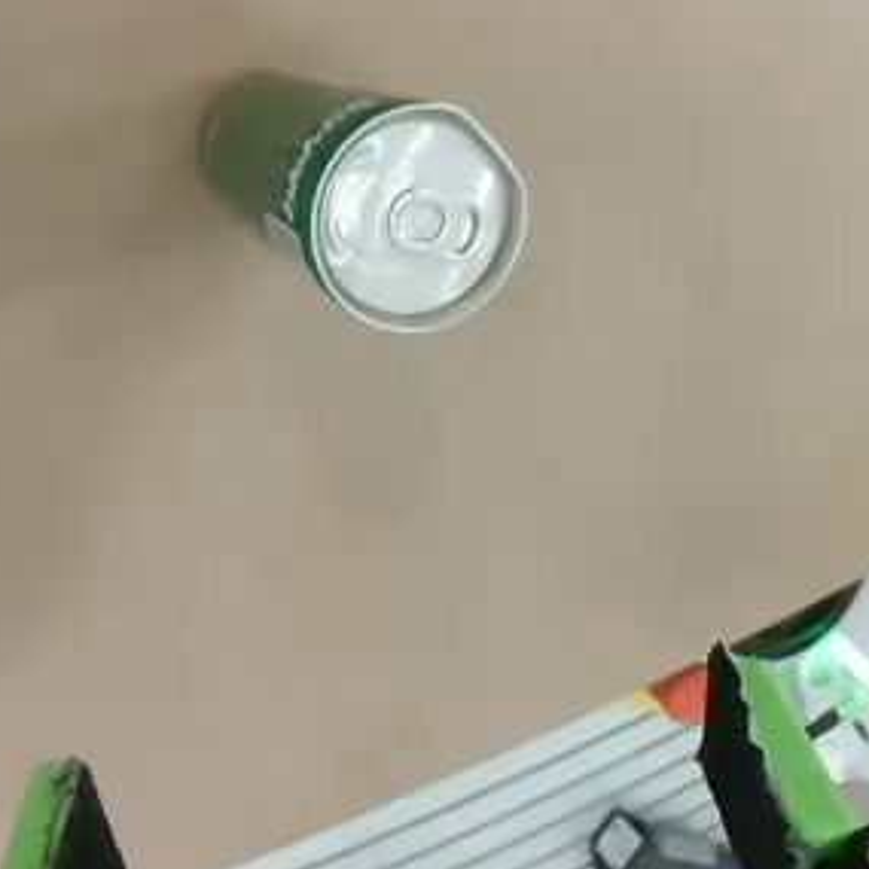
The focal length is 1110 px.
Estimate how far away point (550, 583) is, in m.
0.46
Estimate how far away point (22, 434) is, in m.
0.36
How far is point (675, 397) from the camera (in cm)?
44.3
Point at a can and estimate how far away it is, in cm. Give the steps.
Position in the image: (391, 193)
Edge pixels: (299, 256), (437, 105)
Size in pixels = √((437 - 299)² + (256 - 105)²) = 205 px
Physical size ≈ 4.5 cm
Depth = focal length × physical size / size in pixels = 1110 × 4.5 / 205 = 24.4 cm
